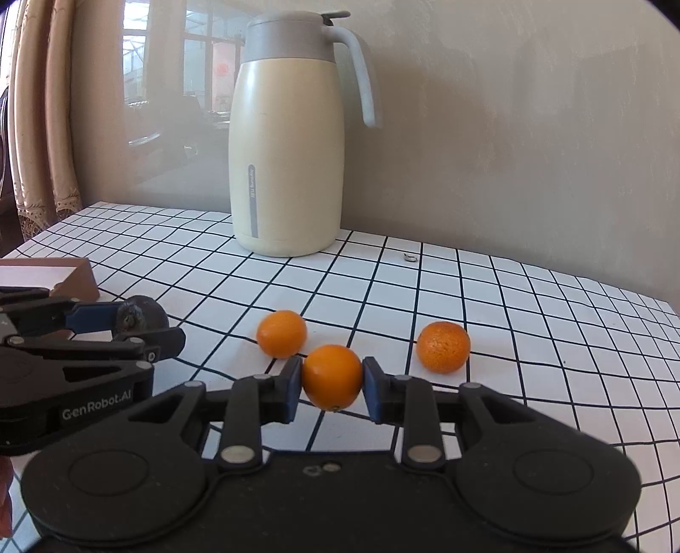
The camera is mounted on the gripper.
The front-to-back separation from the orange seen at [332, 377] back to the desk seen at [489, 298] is 17 cm.
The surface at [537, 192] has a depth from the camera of 34 cm.
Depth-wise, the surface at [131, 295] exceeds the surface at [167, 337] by 12 cm.
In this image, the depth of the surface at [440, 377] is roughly 21 cm.
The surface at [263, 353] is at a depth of 23 cm.
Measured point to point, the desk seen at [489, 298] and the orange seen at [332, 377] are 24 cm apart.
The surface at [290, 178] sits 30 cm from the camera.
